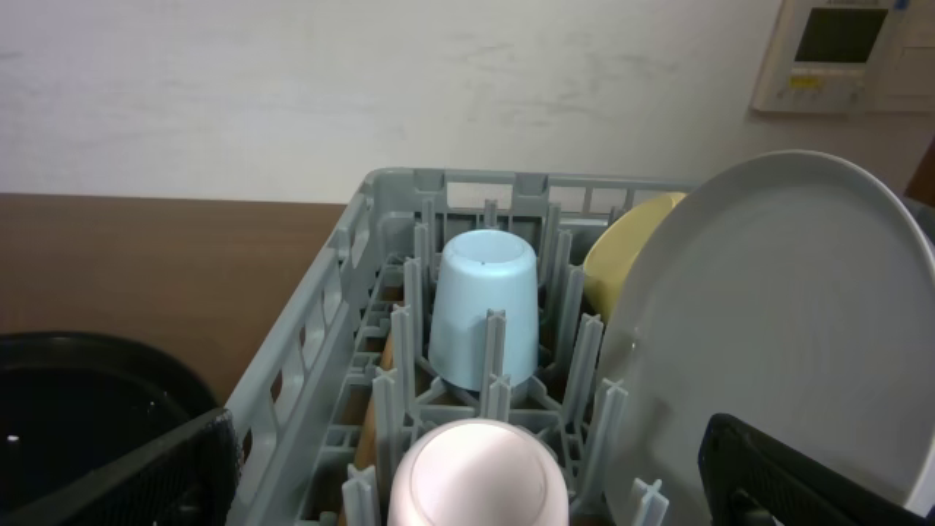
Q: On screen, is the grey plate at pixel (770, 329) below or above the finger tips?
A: above
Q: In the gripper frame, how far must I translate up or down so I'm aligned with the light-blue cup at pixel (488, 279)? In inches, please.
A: 2.1 inches down
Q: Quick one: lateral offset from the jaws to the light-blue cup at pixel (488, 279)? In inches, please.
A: 0.5 inches right
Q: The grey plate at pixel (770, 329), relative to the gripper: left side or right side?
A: right
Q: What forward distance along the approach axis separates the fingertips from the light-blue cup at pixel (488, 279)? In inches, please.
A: around 6.9 inches
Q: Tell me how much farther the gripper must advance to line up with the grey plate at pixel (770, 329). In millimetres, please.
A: around 102 millimetres
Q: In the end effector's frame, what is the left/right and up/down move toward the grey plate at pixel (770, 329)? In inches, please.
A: 5.2 inches right, 1.6 inches down
